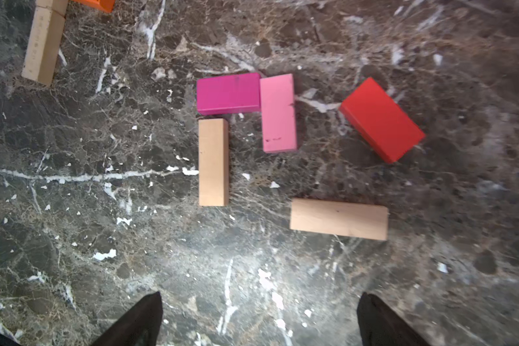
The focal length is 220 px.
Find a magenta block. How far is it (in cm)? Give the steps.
Position in the image: (227, 93)
Edge pixels: (196, 96), (260, 92)
Apparent size = sqrt((260 - 196)^2 + (96 - 92)^2) = 64 px
Physical size: about 6.0 cm
Distance = focal length * physical size / apparent size = 220 * 6.0 / 64 = 20.6 cm
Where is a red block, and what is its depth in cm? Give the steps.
Position in the image: (382, 120)
Edge pixels: (353, 92), (407, 150)
Apparent size = sqrt((407 - 353)^2 + (150 - 92)^2) = 79 px
Physical size: about 6.0 cm
Distance = focal length * physical size / apparent size = 220 * 6.0 / 79 = 16.7 cm
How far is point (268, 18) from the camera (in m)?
0.208
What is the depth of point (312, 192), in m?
0.199
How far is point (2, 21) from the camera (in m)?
0.276
